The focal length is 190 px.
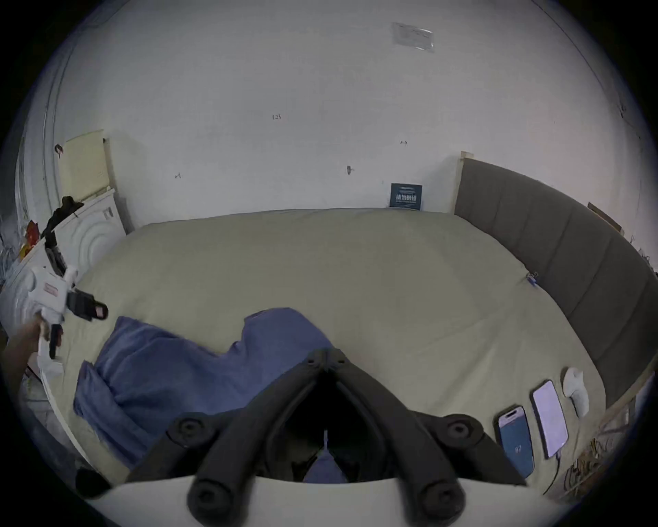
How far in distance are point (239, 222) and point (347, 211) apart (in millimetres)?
502

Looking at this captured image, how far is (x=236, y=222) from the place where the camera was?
0.82m

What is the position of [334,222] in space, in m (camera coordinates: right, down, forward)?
(0.024, -0.164, 0.764)

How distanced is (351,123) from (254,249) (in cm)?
71.4

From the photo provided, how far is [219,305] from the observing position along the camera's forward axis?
395 millimetres

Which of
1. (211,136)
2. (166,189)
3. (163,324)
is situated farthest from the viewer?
(166,189)

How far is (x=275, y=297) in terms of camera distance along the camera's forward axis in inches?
16.51

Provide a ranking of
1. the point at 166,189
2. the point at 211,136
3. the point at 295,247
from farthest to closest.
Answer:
the point at 166,189
the point at 211,136
the point at 295,247

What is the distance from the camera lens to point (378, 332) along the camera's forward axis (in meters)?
0.34

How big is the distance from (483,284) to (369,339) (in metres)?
0.35

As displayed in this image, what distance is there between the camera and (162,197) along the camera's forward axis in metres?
0.90

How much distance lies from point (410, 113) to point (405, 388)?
1.07m

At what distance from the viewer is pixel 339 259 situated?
0.54 m

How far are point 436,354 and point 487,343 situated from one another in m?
0.12

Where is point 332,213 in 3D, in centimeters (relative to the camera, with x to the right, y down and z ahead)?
(1.5, -22.9, 85.9)

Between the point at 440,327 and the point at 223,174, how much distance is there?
1.12 metres

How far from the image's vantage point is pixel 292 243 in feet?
2.06

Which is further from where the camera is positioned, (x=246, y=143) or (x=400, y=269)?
(x=246, y=143)

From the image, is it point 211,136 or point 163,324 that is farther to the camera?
point 211,136

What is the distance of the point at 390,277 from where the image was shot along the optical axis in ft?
1.52

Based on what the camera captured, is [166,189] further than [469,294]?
Yes

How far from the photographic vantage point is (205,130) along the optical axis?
72.1cm

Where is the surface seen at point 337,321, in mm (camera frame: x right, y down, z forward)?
(15, 110, 362)
